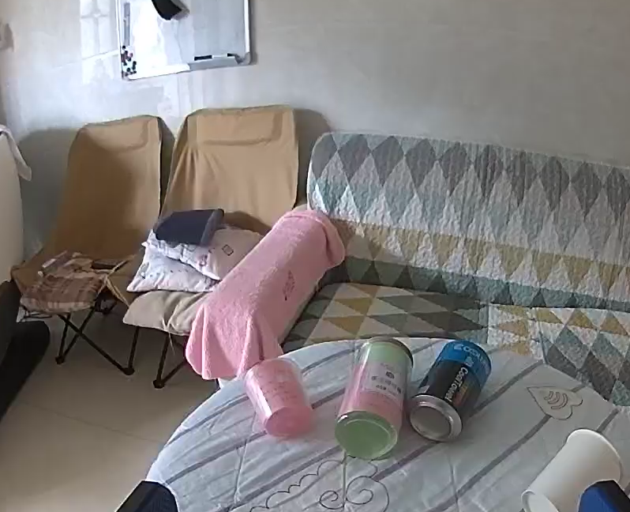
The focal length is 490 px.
Query: What's the spatial distance between the surface at (615,179) and the surface at (78,307) in meters? Return JSON.
Result: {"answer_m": 1.86}
Query: is the surface at (615,179) further away than 3.2 metres from cam
Return JSON.
Result: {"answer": false}
Query: Give the 3D distance separating the surface at (179,254) and the surface at (338,356). I need it in meters. Return JSON.
Result: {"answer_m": 1.04}
